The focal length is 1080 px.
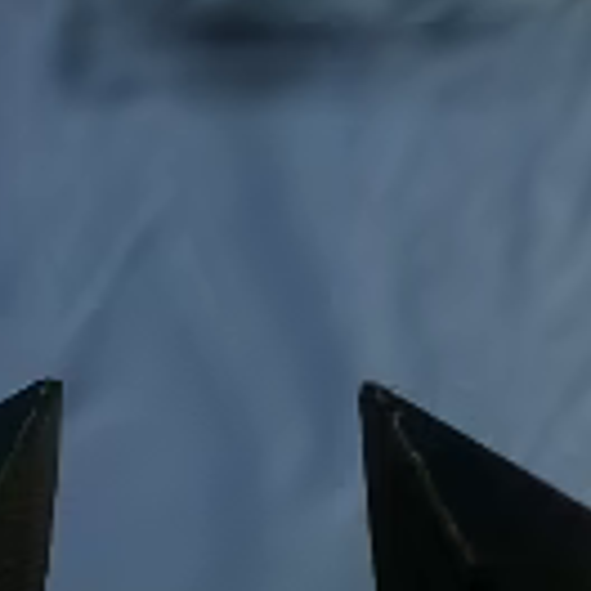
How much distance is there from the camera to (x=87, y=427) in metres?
0.307

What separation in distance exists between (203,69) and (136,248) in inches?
2.11

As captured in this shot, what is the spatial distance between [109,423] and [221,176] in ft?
0.257

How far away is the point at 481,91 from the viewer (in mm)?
349

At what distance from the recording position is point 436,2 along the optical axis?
33.2 centimetres

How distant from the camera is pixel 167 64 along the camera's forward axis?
0.292 metres

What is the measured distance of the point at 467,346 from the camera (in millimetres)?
375

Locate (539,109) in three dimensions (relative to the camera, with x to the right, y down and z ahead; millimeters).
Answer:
(81, -62, 363)

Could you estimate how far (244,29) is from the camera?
300 millimetres

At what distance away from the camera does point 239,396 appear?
33.2 centimetres

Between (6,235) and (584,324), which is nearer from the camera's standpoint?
(6,235)

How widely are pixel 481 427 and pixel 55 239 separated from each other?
0.578 feet

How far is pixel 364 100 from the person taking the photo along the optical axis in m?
0.327

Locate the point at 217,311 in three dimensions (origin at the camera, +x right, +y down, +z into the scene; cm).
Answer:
(-2.3, 0.5, 31.9)

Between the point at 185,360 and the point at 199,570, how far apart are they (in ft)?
0.235

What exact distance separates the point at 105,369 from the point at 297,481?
8.2cm

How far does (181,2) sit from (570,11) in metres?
0.142

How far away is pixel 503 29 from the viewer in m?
0.348

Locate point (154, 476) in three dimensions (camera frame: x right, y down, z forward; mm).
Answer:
(-42, 54, 323)
